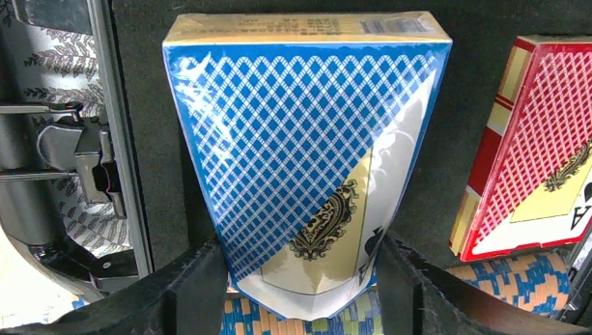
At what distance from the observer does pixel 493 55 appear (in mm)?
135

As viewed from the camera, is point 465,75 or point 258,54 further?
point 465,75

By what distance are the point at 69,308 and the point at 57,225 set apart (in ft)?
0.233

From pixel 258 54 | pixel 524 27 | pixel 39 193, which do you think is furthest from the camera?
pixel 39 193

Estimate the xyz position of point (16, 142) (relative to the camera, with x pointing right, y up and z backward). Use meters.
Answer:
(-0.095, 0.008, -0.143)

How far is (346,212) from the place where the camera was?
0.118 m

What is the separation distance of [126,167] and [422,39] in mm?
88

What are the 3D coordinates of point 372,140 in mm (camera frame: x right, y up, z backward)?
(19, 7, -106)

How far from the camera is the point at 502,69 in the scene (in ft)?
0.456

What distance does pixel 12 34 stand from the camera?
0.136 meters

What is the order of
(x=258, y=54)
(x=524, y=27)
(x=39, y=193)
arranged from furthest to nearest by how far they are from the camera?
(x=39, y=193), (x=524, y=27), (x=258, y=54)

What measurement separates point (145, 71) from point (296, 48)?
45 mm

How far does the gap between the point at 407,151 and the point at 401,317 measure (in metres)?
0.043

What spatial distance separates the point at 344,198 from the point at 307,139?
0.022m

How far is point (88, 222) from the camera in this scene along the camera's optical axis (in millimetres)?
187

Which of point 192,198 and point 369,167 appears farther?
point 192,198

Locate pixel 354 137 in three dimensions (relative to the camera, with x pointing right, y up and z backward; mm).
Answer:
(15, 7, -105)

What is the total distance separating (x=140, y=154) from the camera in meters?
0.123

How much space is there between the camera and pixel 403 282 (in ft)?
0.331

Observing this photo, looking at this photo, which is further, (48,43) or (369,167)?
(48,43)

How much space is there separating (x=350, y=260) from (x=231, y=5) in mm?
80

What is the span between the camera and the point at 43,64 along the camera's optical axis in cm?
15.4

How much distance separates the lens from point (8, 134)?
0.141 meters
